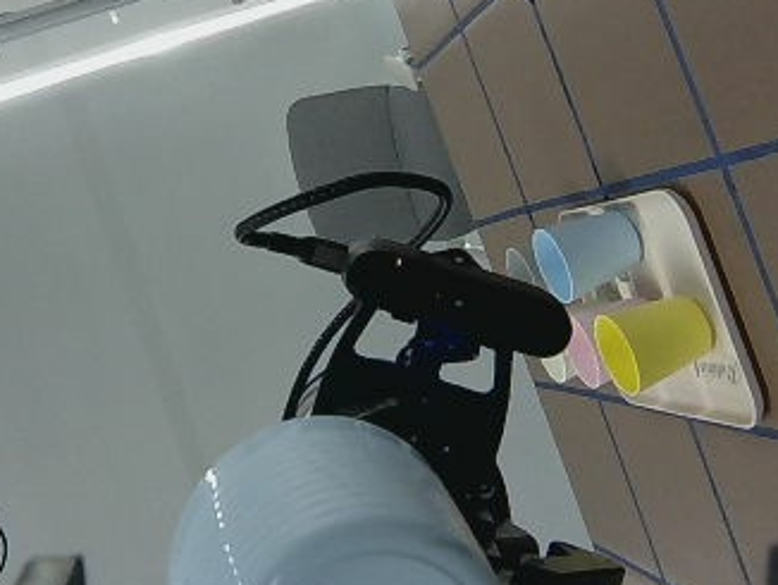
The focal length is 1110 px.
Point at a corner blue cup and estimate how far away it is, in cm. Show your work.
Location: (585, 249)
Edge pixels: (539, 272), (636, 231)
Apparent size = sqrt((636 - 539)^2 + (272 - 231)^2) = 105 px
True size: about 10.6 cm
Depth = focal length * true size / apparent size = 1110 * 10.6 / 105 = 112.1 cm
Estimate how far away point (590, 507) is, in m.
1.484
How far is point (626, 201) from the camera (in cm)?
105.8
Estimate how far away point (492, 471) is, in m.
0.393
